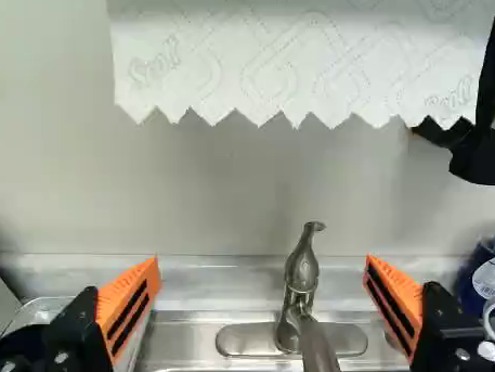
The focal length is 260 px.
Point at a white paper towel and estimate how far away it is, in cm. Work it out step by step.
Location: (334, 26)
Edge pixels: (112, 29), (489, 29)
Span in the image = 489 − 112 = 377 px
True span ≈ 19.9 cm
Depth = focal length × true span ÷ span in the image = 260 × 19.9 ÷ 377 = 13.7 cm
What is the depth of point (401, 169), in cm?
38.6
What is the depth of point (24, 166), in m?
0.38
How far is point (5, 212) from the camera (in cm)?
42.2
